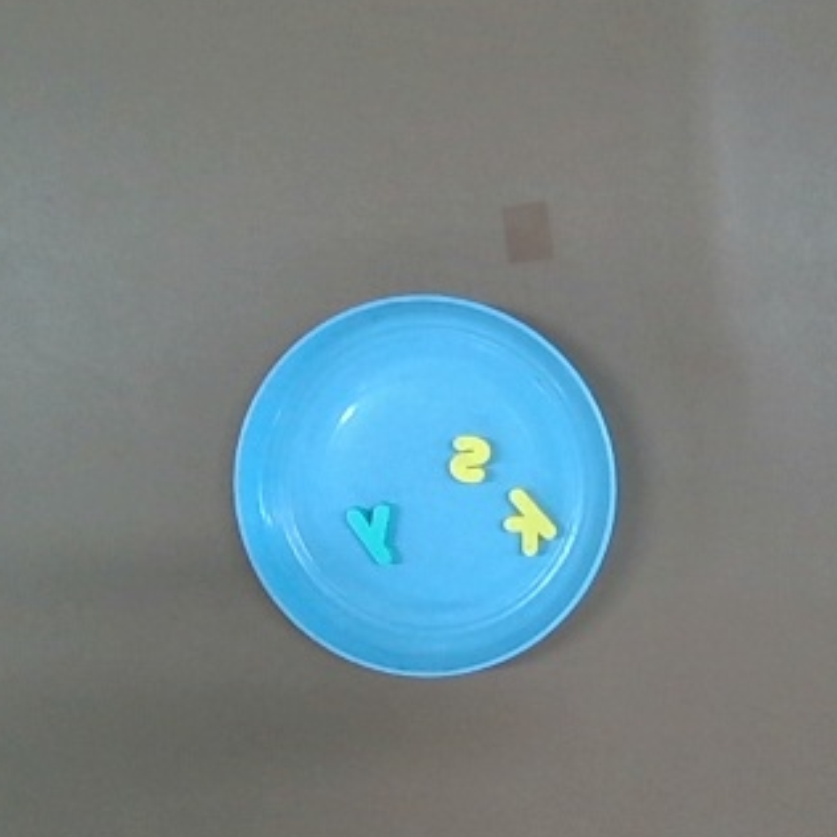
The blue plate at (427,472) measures 197mm across.
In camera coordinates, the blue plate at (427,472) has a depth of 548mm.
